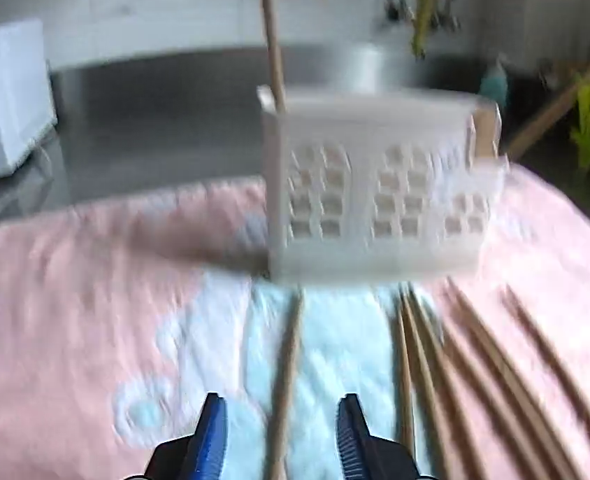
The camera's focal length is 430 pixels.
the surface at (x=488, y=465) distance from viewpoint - 21 cm.
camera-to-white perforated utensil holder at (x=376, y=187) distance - 30 cm.
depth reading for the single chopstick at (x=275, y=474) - 20 cm.
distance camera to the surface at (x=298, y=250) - 33 cm.
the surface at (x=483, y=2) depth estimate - 97 cm.
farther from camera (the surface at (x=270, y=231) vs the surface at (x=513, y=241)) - The surface at (x=513, y=241).
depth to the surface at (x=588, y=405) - 23 cm.
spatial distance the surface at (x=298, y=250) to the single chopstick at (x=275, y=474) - 17 cm.
